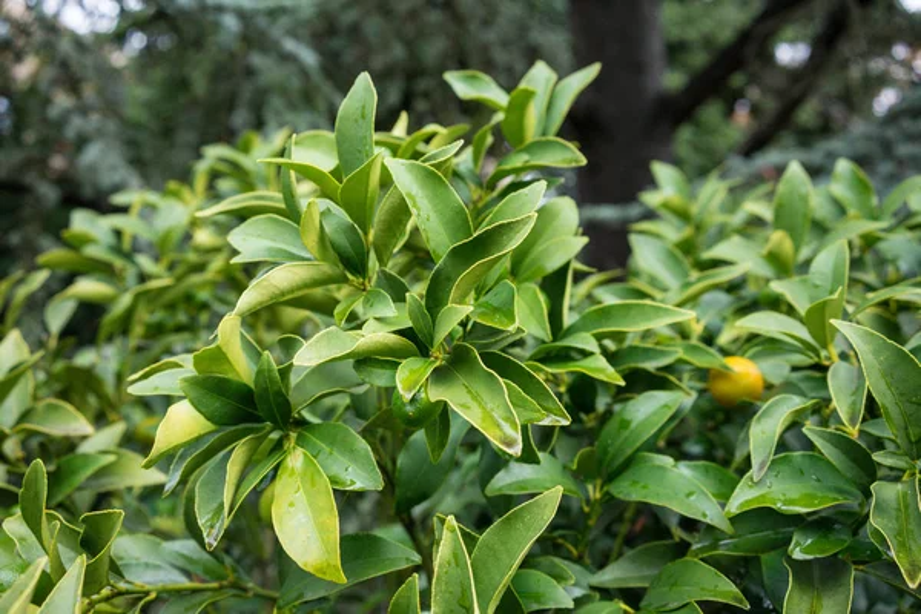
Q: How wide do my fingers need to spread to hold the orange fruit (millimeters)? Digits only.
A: 34
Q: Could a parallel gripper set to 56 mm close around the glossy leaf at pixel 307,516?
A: yep
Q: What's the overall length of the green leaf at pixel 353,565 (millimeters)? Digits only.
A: 75
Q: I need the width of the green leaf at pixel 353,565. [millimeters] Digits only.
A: 32
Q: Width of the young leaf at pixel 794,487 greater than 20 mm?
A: yep
